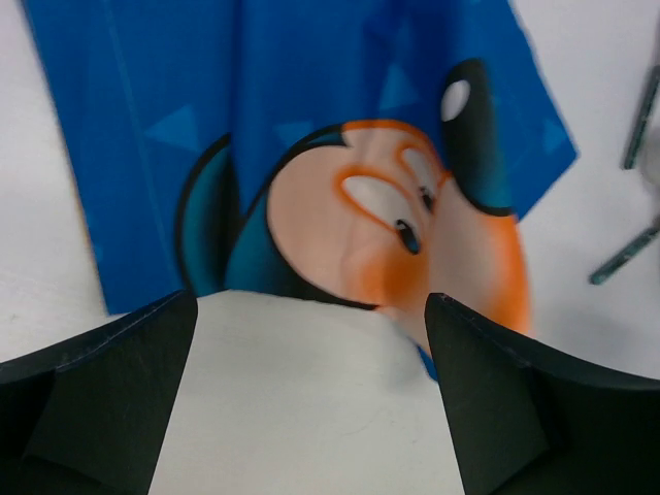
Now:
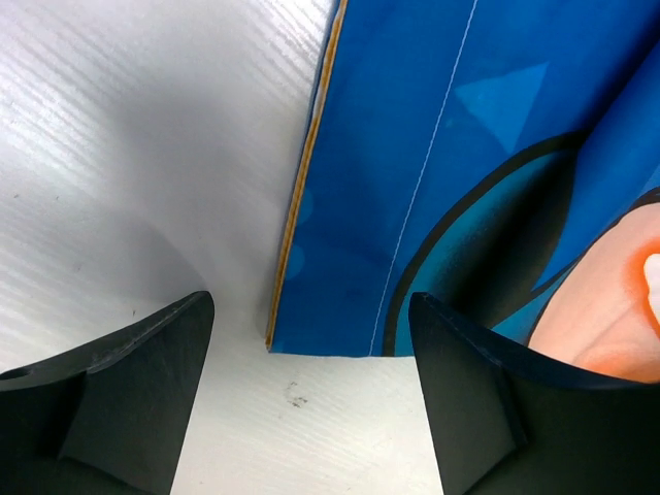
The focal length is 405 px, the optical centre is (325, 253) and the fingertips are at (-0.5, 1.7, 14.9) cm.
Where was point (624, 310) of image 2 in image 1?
[351, 219]
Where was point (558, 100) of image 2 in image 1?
[209, 118]
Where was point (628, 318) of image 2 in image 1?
[359, 223]
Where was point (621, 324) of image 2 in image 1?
[357, 229]
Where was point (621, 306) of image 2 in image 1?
[346, 216]
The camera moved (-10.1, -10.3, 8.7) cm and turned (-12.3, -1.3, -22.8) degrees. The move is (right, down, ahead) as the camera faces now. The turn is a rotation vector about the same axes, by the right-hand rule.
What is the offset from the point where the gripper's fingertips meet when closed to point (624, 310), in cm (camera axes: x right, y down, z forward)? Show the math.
Same point in image 1: (351, 219)
Lens distortion: small
Without the rotation = (351, 219) rotated by (12.3, 1.3, 22.8) degrees = (390, 146)
Parallax in x = 390 - 624 = -234 px
Pixels from centre = 390 - 325 = 65 px
Depth = (focal length · move right - pixels from centre · move ahead) / parallax = (405 · (-10.1) - 65 · 8.7) / (-234) = (-4090.5 - 565.5) / (-234) = -4656 / (-234) = 19.9 cm
Right of the camera ≈ 14.9 cm
Down from the camera ≈ 2.8 cm
Offset = (right, down, depth) - fingertips = (14.9, 2.8, 19.9) - (-0.5, 1.7, 14.9) = (15.4, 1.1, 5.0) cm
Between the fingers? no
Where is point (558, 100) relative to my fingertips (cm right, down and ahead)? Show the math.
Same point in image 1: (209, 118)
Lens distortion: small
Without the rotation = (209, 118) rotated by (12.3, 1.3, 22.8) degrees = (292, -23)
Parallax in x = 292 - 558 = -266 px
Pixels from centre = 292 - 325 = -33 px
Depth = (focal length · move right - pixels from centre · move ahead) / parallax = (405 · (-10.1) - (-33) · 8.7) / (-266) = (-4090.5 - (-287.1)) / (-266) = -3803.4 / (-266) = 14.3 cm
Right of the camera = (x - centre x) · depth / focal length = (558 - 325) · 14.3 / 405 = 8.2 cm
Down from the camera = (y - centre y) · depth / focal length = (100 - 253) · 14.3 / 405 = -5.4 cm
Offset = (right, down, depth) - fingertips = (8.2, -5.4, 14.3) - (-0.5, 1.7, 14.9) = (8.7, -7.1, -0.6) cm
Between the fingers? no
